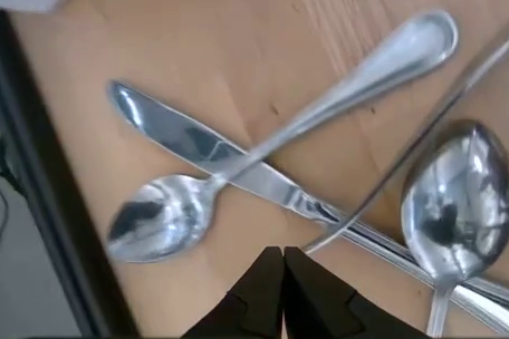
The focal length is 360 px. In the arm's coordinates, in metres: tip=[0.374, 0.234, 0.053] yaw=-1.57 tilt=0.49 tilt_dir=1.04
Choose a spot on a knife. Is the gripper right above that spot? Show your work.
Knife: pixel (217, 156)
Spot straight below the gripper: (331, 228)
Gap right in the picture ≈ -0.056 m
Gap up in the picture ≈ 0.032 m
Picture right, in the arm's axes = (cos(yaw), sin(yaw)) = (cos(-1.57), sin(-1.57)) = (0.001, -1.000)
Picture up, in the arm's axes = (-sin(yaw), cos(yaw)) = (1.000, 0.001)
Move = gap right · picture right + gap up · picture up = -0.056 · (0.001, -1.000) + 0.032 · (1.000, 0.001) = (0.032, 0.056) m
Target = tip + move = (0.374, 0.234) + (0.032, 0.056) = (0.406, 0.290) m
Distance to move = √(0.032² + 0.056²) = 0.064 m
Lined up (within 0.02 m)? 0.064 ≥ 0.02, so no
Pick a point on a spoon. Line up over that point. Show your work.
Spoon: pixel (272, 145)
Spot straight below the gripper: (331, 228)
Gap right in the picture ≈ -0.026 m
Gap up in the picture ≈ 0.037 m
Picture right, in the arm's axes = (cos(yaw), sin(yaw)) = (cos(-1.57), sin(-1.57)) = (0.001, -1.000)
Picture up, in the arm's axes = (-sin(yaw), cos(yaw)) = (1.000, 0.001)
Move = gap right · picture right + gap up · picture up = -0.026 · (0.001, -1.000) + 0.037 · (1.000, 0.001) = (0.037, 0.026) m
Target = tip + move = (0.374, 0.234) + (0.037, 0.026) = (0.411, 0.260) m
Distance to move = √(0.037² + 0.026²) = 0.045 m
Lined up already (within 0.02 m)? 0.045 ≥ 0.02, so no
